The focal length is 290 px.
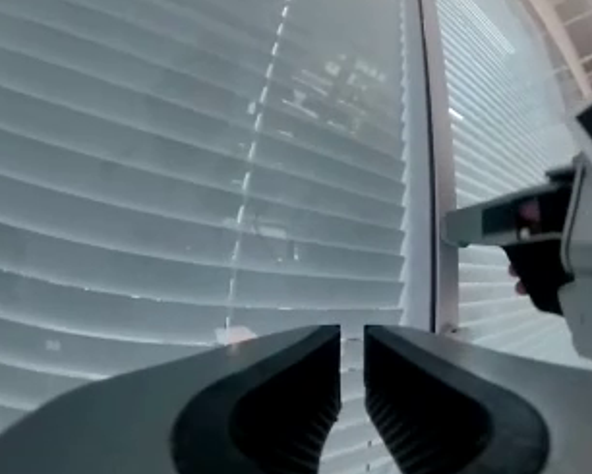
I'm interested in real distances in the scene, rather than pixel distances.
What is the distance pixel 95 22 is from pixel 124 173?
9.9cm

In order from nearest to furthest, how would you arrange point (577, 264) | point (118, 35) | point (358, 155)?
point (577, 264) < point (118, 35) < point (358, 155)

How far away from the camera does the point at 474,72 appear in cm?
34.8

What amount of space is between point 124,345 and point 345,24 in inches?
11.76

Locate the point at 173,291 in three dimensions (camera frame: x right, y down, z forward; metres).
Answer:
(-0.067, 0.031, 0.161)

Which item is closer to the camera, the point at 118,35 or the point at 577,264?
the point at 577,264

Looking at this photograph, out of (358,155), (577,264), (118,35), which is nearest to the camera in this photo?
(577,264)

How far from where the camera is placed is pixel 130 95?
15.0cm

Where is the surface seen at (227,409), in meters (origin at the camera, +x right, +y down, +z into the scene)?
(-0.015, 0.037, 0.061)

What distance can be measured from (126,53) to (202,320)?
0.163 metres

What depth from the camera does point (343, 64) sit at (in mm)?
221

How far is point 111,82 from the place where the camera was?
144 mm

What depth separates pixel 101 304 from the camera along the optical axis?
144mm

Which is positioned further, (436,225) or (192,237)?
(436,225)

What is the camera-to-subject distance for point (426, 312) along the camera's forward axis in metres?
0.235

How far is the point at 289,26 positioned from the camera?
198 millimetres

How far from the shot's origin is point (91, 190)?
5.62 inches

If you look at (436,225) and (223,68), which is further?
(436,225)

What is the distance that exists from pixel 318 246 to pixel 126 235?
0.118m

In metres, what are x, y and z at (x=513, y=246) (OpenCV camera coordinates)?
(0.138, 0.011, 0.158)

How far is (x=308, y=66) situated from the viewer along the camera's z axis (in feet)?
0.674

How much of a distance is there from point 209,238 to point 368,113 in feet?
0.546

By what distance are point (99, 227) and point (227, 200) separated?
2.82 inches
